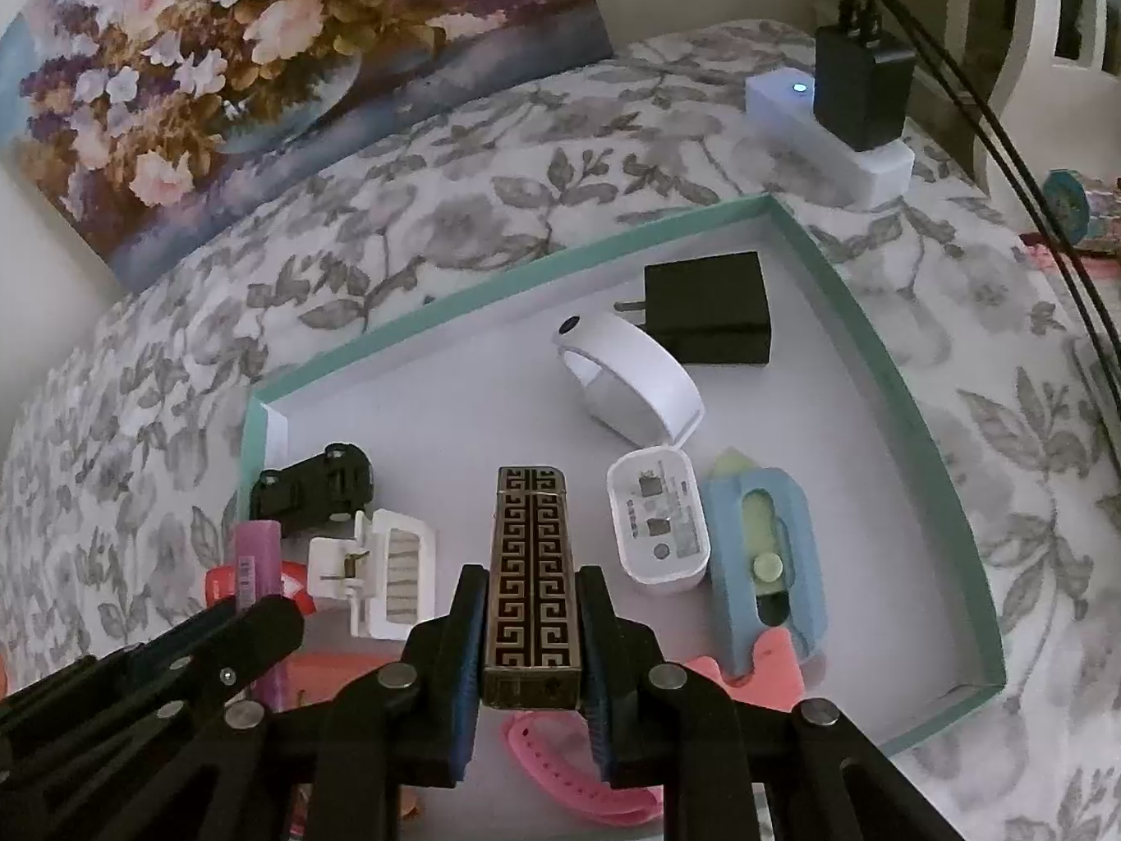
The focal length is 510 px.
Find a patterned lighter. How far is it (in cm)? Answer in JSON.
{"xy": [530, 567], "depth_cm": 11.8}
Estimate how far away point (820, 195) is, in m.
0.223
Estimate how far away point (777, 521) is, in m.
0.159
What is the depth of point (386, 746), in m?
0.064
